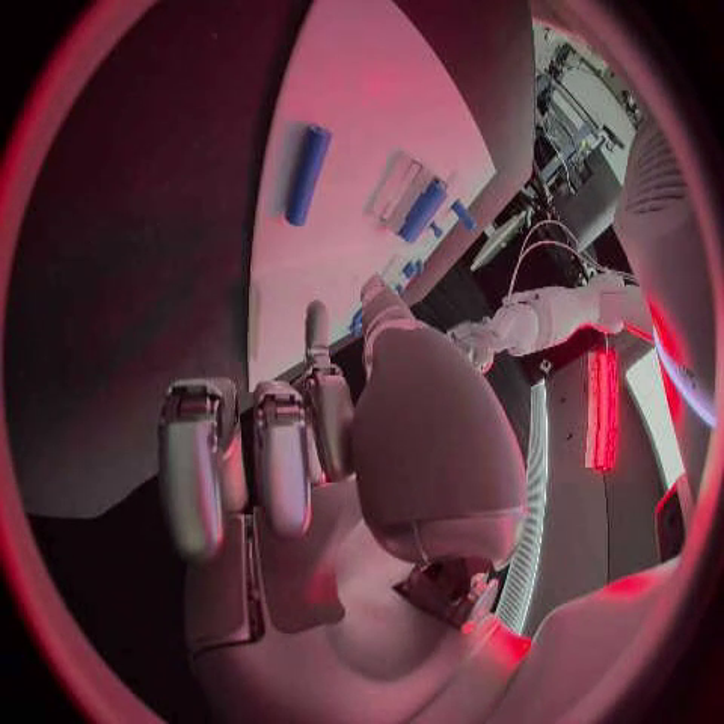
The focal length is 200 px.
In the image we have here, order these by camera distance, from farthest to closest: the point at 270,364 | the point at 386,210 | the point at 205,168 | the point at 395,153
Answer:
the point at 270,364 > the point at 386,210 > the point at 395,153 > the point at 205,168

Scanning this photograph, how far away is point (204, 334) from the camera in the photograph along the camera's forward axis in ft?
0.495

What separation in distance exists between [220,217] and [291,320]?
0.491 ft

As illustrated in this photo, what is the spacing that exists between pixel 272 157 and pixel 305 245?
73mm

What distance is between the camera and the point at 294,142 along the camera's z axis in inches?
3.38

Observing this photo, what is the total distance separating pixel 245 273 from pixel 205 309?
0.133 ft

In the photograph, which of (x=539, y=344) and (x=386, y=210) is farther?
(x=539, y=344)

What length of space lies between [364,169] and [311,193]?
5.9cm

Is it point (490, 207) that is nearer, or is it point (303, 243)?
point (303, 243)

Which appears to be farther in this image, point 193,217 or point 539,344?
point 539,344

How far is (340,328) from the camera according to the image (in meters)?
0.391

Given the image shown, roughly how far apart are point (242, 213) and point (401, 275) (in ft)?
1.031

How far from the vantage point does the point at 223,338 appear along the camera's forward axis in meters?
0.176

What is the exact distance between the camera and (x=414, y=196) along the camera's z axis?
0.168 m

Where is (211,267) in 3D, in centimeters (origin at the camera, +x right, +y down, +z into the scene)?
(-10.0, -5.2, 11.4)

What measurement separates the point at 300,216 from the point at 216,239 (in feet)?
0.184

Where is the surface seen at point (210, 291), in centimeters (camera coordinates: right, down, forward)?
(-11.0, -4.2, 12.7)

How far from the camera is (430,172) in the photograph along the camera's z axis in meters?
0.148

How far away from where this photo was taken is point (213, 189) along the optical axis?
0.256 feet

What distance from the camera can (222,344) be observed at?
181 millimetres

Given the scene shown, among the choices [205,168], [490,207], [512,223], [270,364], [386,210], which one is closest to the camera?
[205,168]

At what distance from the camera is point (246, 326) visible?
0.625 ft

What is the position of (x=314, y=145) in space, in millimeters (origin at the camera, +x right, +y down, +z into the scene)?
(-22, -89, 81)
